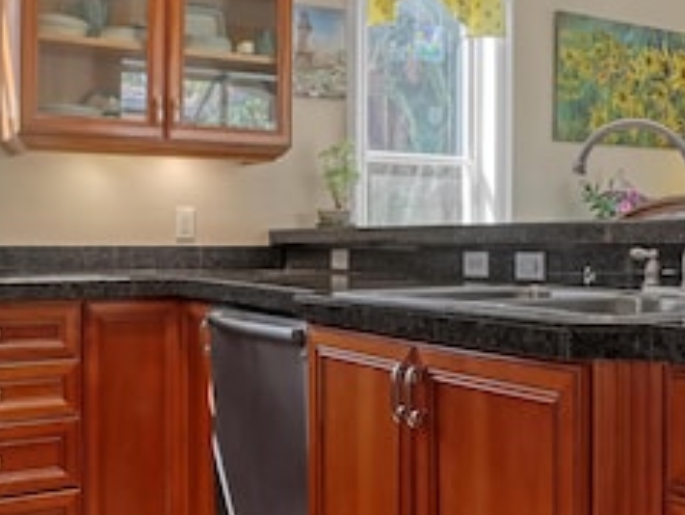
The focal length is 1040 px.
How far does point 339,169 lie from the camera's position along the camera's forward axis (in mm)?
3880

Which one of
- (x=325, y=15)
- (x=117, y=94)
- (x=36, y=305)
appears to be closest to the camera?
(x=36, y=305)

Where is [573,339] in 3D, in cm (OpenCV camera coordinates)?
(32, 11, 142)

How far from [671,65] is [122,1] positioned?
276cm

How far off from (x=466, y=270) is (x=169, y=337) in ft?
2.76

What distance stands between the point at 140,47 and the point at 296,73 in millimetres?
715

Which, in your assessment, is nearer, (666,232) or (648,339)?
(648,339)

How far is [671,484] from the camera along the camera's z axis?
1375 mm

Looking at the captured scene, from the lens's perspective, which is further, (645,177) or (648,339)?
(645,177)

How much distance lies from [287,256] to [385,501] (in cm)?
203

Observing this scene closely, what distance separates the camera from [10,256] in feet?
11.1

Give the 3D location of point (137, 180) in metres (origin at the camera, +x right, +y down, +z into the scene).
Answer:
(-0.68, -0.26, 3.59)

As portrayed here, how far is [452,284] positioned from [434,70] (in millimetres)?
1766

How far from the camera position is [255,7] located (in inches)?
138

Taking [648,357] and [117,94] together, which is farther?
[117,94]

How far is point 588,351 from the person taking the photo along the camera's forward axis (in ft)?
4.65

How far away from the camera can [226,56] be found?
3.45 meters

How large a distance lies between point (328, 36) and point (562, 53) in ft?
3.89

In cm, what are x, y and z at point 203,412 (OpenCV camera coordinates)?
(-36, 41, 287)

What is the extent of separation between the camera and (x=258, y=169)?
3.80m

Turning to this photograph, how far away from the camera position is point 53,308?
2830 millimetres

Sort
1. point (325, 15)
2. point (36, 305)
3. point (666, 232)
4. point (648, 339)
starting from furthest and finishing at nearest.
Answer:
point (325, 15)
point (36, 305)
point (666, 232)
point (648, 339)

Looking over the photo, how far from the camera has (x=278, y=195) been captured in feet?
12.6
